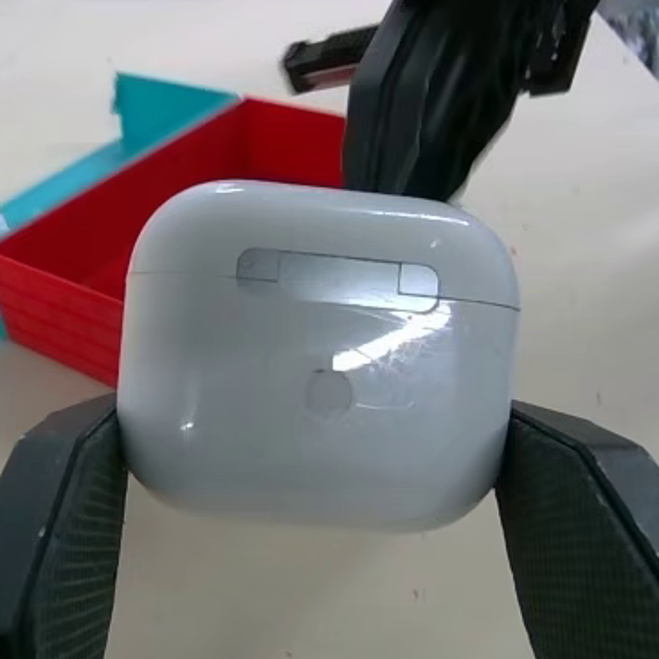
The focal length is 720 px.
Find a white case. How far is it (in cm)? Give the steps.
Pixel: (321, 335)
Endpoints: (122, 338), (509, 373)
Span in the image = sqrt((509 - 122)^2 + (373 - 338)^2) = 389 px
Physical span ≈ 5.2 cm
Depth = focal length * physical span / span in the image = 720 * 5.2 / 389 = 9.6 cm
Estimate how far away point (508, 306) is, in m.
0.09
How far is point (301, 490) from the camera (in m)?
0.09
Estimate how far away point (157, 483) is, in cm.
9.6
